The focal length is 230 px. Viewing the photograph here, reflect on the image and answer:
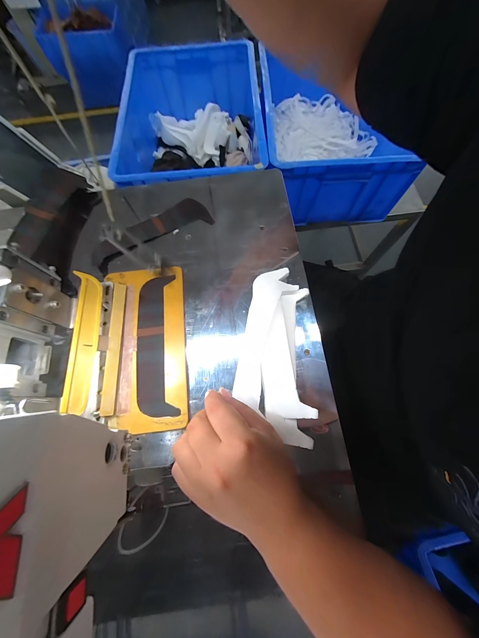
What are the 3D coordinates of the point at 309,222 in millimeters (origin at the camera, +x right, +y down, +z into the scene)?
(208, -287, 691)

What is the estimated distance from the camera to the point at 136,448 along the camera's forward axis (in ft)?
0.917

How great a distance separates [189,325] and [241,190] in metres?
0.245

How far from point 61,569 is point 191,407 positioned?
6.83 inches

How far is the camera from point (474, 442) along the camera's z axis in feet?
0.620

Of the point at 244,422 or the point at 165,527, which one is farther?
the point at 165,527

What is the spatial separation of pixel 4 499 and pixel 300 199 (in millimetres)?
706

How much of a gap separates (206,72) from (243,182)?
631 millimetres

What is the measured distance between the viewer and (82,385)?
275 millimetres

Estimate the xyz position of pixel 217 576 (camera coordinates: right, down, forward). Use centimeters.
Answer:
(-3.7, 42.9, 38.6)

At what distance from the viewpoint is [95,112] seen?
1.677 m

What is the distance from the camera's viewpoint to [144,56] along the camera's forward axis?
67.5cm

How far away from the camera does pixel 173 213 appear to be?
1.264 ft

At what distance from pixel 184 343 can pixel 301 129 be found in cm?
80.8

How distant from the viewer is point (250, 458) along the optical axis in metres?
0.185

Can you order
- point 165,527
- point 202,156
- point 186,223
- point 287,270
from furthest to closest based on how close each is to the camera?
point 202,156, point 165,527, point 186,223, point 287,270

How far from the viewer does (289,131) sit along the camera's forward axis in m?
0.740

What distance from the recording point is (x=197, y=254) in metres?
0.364

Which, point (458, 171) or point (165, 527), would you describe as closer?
point (458, 171)

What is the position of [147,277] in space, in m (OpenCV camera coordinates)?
(-0.139, -0.063, 0.351)

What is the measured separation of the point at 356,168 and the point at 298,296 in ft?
1.319

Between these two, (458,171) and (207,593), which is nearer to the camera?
(458,171)

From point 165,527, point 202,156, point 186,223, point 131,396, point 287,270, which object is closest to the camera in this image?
point 131,396
